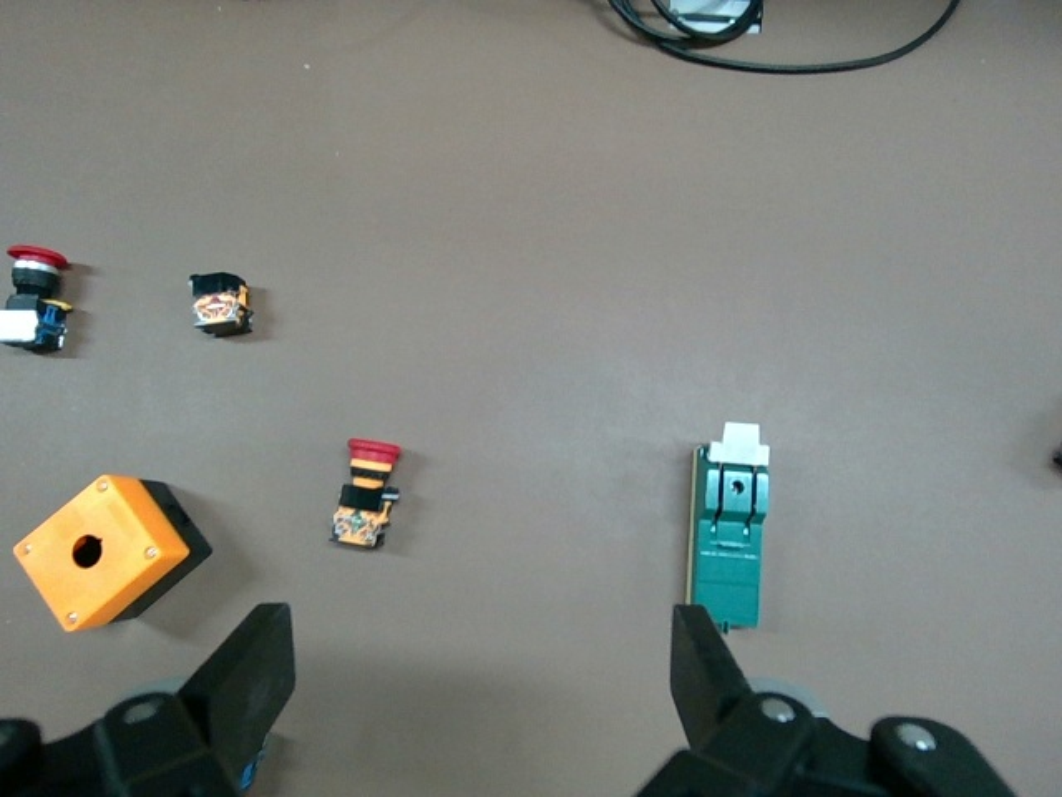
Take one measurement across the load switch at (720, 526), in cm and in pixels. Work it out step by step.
Real size: about 4.9 cm
Endpoints: (688, 524), (763, 529)
Apparent size = sqrt((763 - 688)^2 + (529 - 524)^2) = 75 px
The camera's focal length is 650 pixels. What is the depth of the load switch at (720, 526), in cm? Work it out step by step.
Distance from the camera = focal length * real size / apparent size = 650 * 4.9 / 75 = 42.5 cm
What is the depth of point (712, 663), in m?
0.121
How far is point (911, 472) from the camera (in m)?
0.463
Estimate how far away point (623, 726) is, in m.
0.441
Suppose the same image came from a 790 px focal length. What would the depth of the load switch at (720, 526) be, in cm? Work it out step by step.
Distance from the camera = focal length * real size / apparent size = 790 * 4.9 / 75 = 51.6 cm
